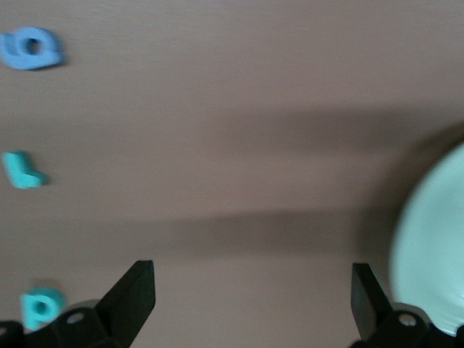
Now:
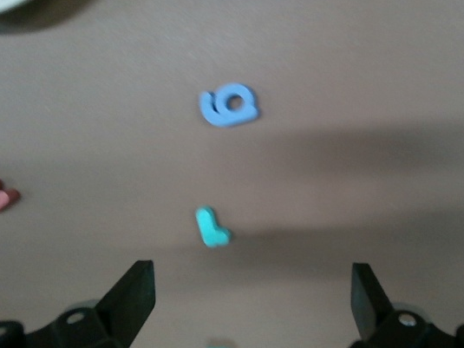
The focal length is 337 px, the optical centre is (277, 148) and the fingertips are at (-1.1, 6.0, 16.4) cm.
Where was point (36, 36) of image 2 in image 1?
out of view
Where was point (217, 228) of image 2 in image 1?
[30, 172]
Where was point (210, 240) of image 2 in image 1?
[21, 183]
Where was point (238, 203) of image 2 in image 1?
[52, 148]
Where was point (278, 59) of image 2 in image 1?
[79, 6]
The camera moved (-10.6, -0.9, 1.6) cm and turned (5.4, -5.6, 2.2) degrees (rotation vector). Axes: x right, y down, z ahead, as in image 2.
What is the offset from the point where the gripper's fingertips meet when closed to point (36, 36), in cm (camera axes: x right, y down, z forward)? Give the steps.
Same point in image 1: out of view, so can't triangulate
Depth ≈ 21.4 cm
Right of the camera ≈ -15.5 cm
Down from the camera ≈ -7.2 cm
Offset = (right, down, depth) - fingertips = (-15.5, -7.2, 21.4) - (-1.1, 6.0, 16.4) = (-14.4, -13.2, 5.0) cm
Would closing now pinch that exact spot? no
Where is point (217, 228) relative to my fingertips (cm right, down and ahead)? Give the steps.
Same point in image 1: (30, 172)
Lens distortion: small
Without the rotation = (30, 172) rotated by (-5.4, 5.6, -2.2) degrees = (76, 210)
Disparity in x = 76 - 217 = -141 px
Pixels from centre = 76 - 277 = -201 px
Depth = (focal length · move right - pixels from centre · move ahead) / disparity = (337 · (-10.6) - (-201) · 1.6) / (-141) = (-3572.2 - (-321.6)) / (-141) = -3250.6 / (-141) = 23.1 cm
Right of the camera = (x - centre x) · depth / focal length = (217 - 277) · 23.1 / 337 = -4.1 cm
Down from the camera = (y - centre y) · depth / focal length = (228 - 148) · 23.1 / 337 = 5.5 cm
Offset = (right, down, depth) - fingertips = (-4.1, 5.5, 23.1) - (-1.1, 6.0, 16.4) = (-3.0, -0.5, 6.7) cm
Would closing now pinch that exact spot? no
